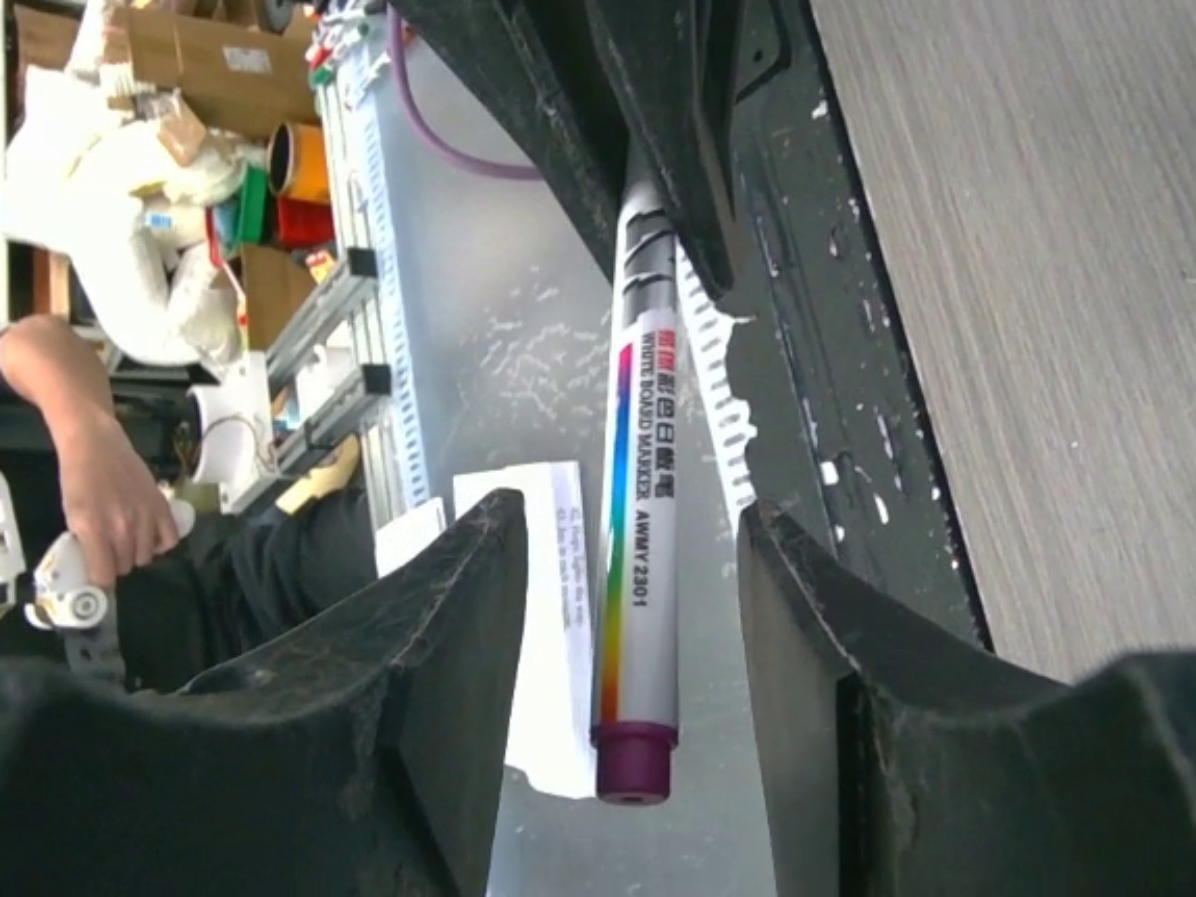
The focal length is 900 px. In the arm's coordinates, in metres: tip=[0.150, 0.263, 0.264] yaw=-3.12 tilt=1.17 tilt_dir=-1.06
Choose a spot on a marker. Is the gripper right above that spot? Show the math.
Marker: at (637, 590)
Spot straight below the gripper: (1171, 496)
Error right in the image: about 0.019 m, ignoring height (the point only appears left of the landing spot because of the viewpoint)
Error up in the image: about -0.009 m
Image right, in the arm's axes = (cos(yaw), sin(yaw)) = (cos(-3.12), sin(-3.12)) = (-1.000, -0.022)
Image up, in the arm's axes = (-sin(yaw), cos(yaw)) = (0.022, -1.000)
Move = error right * image right + error up * image up = 0.019 * (-1.000, -0.022) + (-0.009) * (0.022, -1.000) = (-0.019, 0.009) m
New position = tip + move = (0.150, 0.263) + (-0.019, 0.009) = (0.131, 0.272) m
Distance to move = sqrt((-0.019)^2 + 0.009^2) = 0.021 m
Lined up (within 0.02 m)? 0.021 >= 0.02, so no
